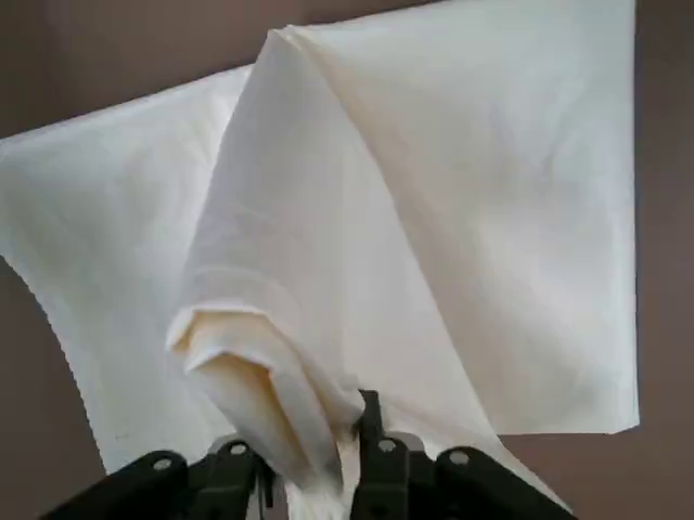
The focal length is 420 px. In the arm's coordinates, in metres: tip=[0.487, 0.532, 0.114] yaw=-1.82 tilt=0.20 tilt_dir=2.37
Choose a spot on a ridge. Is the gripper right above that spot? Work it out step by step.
Ridge: at (271, 326)
Going straight down, the gripper lands at: (325, 408)
Gap right in the image ≈ -0.009 m
Gap up in the image ≈ 0.047 m
Image right, in the arm's axes = (cos(yaw), sin(yaw)) = (cos(-1.82), sin(-1.82)) = (-0.247, -0.969)
Image up, in the arm's axes = (-sin(yaw), cos(yaw)) = (0.969, -0.247)
Move = gap right × image right + gap up × image up = -0.009 × (-0.247, -0.969) + 0.047 × (0.969, -0.247) = (0.048, -0.003) m
Target = tip + move = (0.487, 0.532) + (0.048, -0.003) = (0.535, 0.529) m
Distance to move = √(0.048² + (-0.003)²) = 0.048 m
Lined up (within 0.02 m)? 0.048 ≥ 0.02, so no
